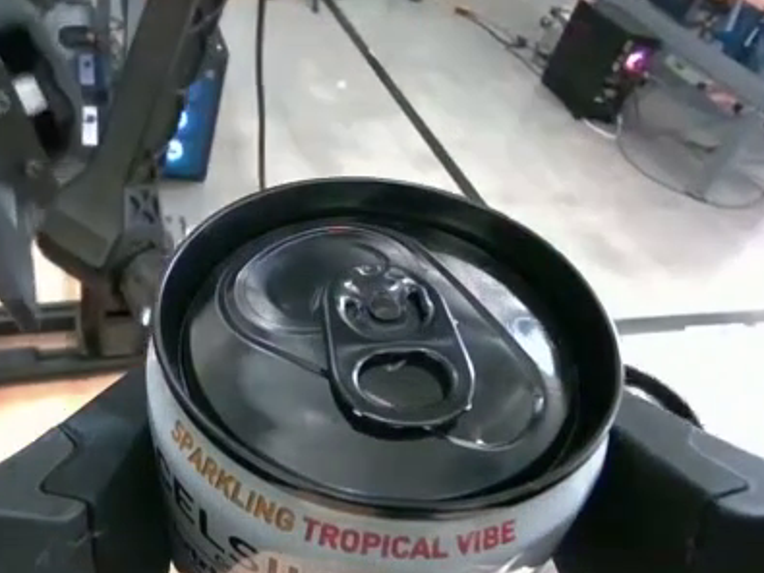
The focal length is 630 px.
I want to know the distance between the gripper fingertips and the can.
1) 1.3cm
2) 4.0cm
3) 2.3cm
2
